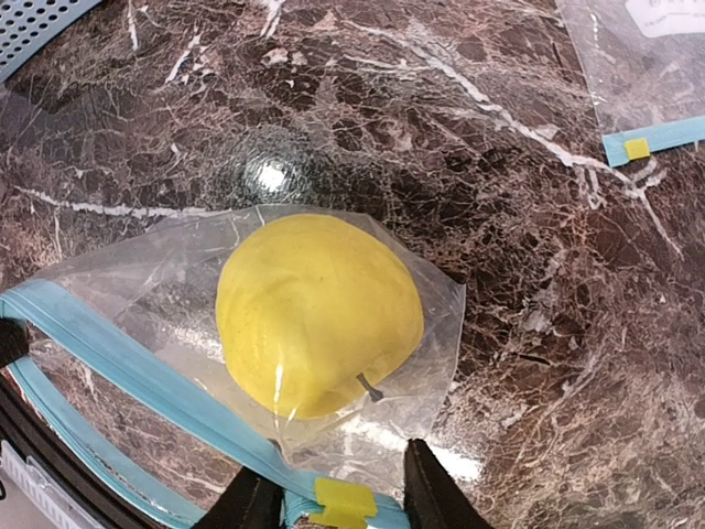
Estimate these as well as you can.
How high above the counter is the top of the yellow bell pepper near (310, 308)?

Its top is 8.0 centimeters up.

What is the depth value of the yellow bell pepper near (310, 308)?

Looks like 11.0 centimeters.

